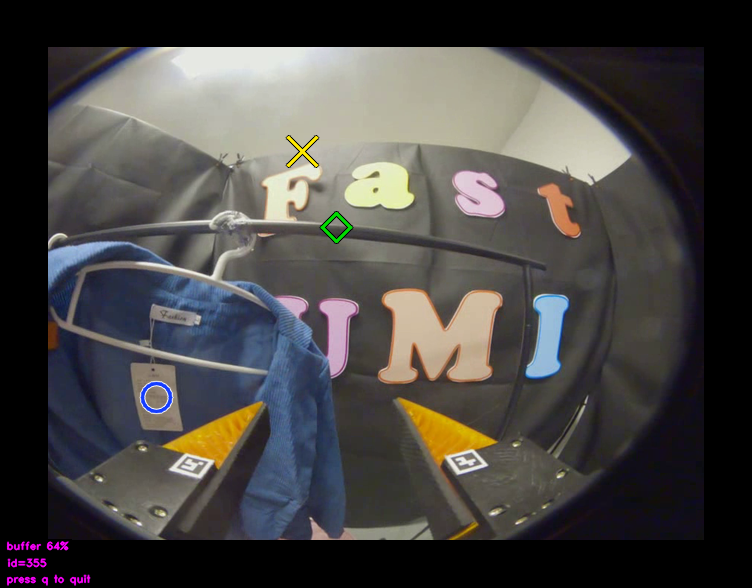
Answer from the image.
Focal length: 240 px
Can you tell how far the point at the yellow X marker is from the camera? 0.919 m.
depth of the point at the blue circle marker 0.133 m.
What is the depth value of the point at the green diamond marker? 0.268 m.
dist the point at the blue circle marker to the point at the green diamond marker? 0.295 m.
